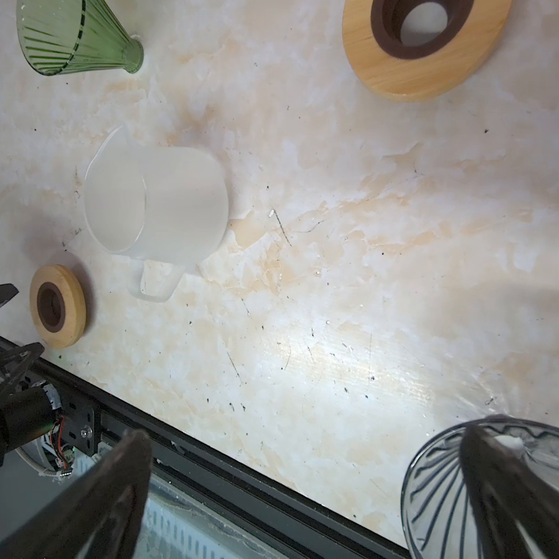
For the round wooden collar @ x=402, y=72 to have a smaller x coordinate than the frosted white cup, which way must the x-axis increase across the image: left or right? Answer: left
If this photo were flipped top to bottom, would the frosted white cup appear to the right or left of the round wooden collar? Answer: left
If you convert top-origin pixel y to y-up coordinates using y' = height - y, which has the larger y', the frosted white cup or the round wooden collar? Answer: the round wooden collar
